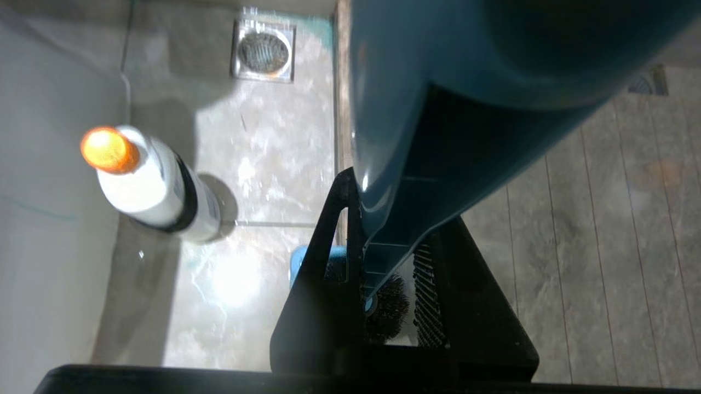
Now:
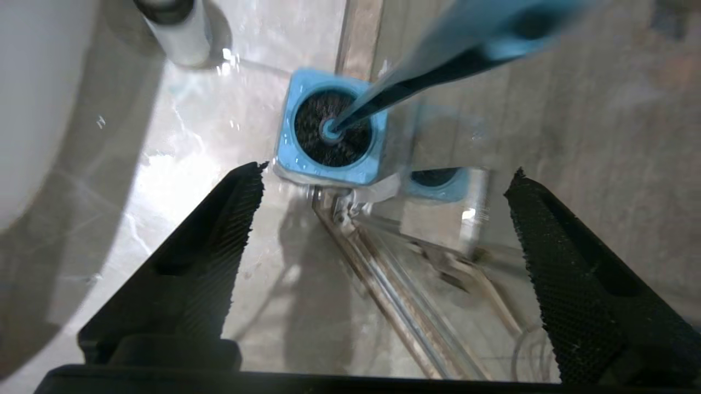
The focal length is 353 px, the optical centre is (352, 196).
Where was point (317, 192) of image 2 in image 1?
hidden
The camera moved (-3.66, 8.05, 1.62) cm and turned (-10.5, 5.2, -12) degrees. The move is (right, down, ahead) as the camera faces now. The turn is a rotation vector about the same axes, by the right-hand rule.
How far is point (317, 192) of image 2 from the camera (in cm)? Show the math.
Match in image 1: hidden, so can't triangulate
Depth: about 45.7 cm
